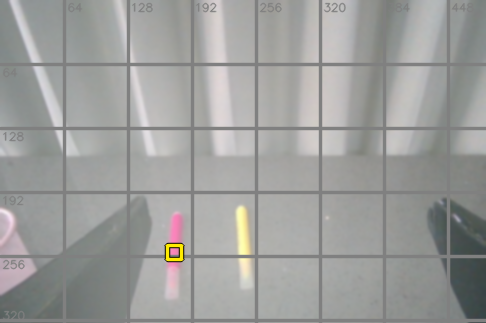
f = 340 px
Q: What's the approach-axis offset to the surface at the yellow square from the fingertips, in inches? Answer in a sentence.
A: Only counting the approach direction, the surface at the yellow square is forward of the fingertip plane by 8.7 inches.
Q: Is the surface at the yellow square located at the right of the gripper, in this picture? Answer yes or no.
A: no
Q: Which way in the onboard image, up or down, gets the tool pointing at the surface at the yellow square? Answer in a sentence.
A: In the gripper's camera frame, the direction toward the surface at the yellow square is down.
